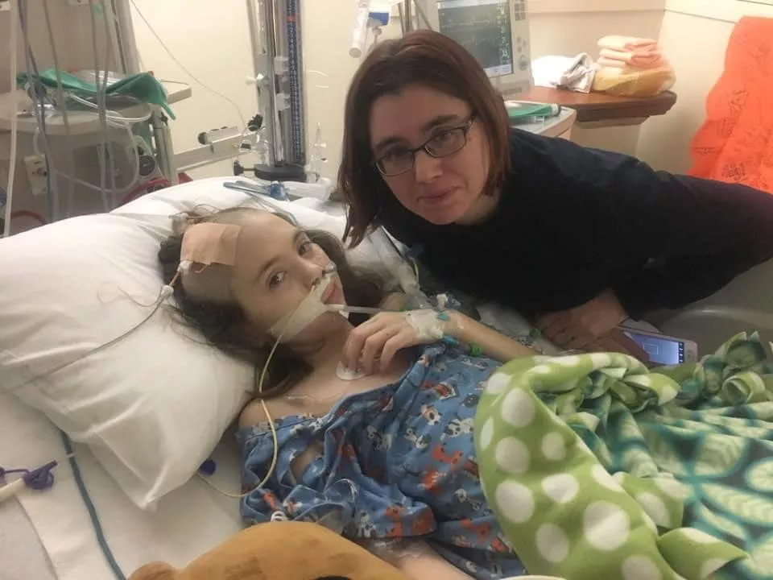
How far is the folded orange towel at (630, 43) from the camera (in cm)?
264.8
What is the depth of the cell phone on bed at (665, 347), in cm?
142.5
